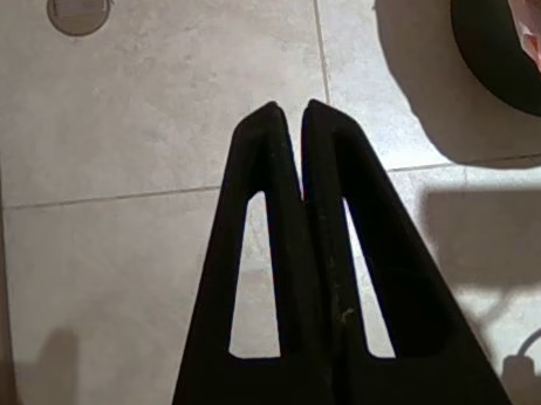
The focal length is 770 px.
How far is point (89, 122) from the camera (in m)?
0.703
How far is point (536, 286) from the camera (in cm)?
67.6
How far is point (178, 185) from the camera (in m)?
0.692
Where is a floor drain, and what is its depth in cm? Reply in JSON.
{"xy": [80, 1], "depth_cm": 72.3}
